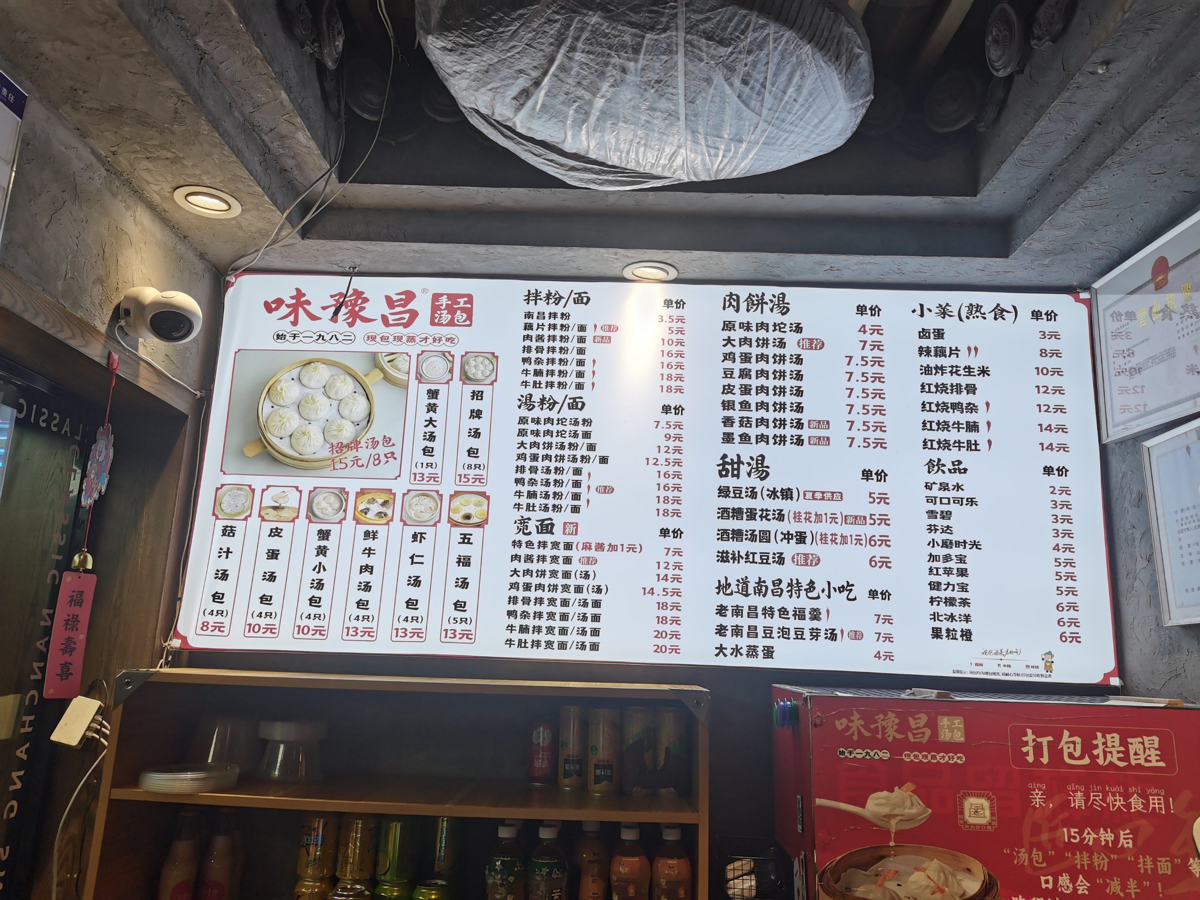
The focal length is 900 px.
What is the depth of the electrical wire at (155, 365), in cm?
157.1
